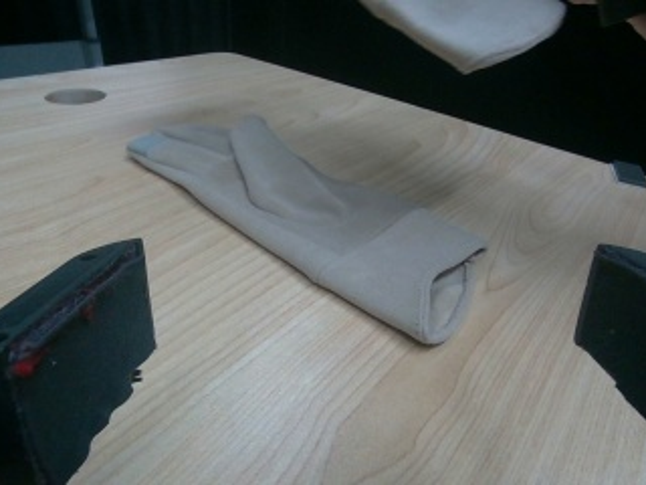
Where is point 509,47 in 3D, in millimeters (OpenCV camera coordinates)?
(79, -83, 186)

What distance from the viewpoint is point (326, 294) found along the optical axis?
0.20 metres

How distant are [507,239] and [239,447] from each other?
189 millimetres

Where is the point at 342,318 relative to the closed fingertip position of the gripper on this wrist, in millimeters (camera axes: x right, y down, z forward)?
(-1, 25, 75)

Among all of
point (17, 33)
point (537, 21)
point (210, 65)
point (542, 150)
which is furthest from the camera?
point (17, 33)

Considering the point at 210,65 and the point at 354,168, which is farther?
the point at 210,65

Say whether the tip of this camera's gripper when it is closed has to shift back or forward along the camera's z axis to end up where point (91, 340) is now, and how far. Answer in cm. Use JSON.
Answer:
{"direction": "back", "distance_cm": 4.4}

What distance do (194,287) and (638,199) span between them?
1.018 feet

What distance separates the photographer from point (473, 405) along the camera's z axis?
15.7cm

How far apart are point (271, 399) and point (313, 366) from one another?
0.02 m

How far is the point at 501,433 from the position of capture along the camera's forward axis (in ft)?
0.48

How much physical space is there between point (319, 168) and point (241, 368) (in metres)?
0.18

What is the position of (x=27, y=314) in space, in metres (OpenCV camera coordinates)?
(-0.042, 0.010, 0.062)

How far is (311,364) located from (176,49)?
1.86m

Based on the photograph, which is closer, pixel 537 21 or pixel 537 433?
pixel 537 433

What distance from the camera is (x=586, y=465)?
140mm

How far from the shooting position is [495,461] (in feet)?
0.46

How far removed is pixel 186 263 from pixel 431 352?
119mm

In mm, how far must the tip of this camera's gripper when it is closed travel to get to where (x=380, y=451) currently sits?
64

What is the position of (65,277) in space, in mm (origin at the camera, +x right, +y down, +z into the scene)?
(-43, 6, 72)

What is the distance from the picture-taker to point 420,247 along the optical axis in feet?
0.78

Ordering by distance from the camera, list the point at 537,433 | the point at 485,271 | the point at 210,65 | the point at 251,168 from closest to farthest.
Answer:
the point at 537,433 → the point at 485,271 → the point at 251,168 → the point at 210,65

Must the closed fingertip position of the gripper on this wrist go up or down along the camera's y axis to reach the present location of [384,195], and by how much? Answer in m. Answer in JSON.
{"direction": "up", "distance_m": 0.038}

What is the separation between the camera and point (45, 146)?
0.30 metres

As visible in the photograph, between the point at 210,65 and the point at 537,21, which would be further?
the point at 210,65

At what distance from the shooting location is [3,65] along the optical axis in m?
1.32

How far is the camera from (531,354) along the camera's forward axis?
0.588 feet
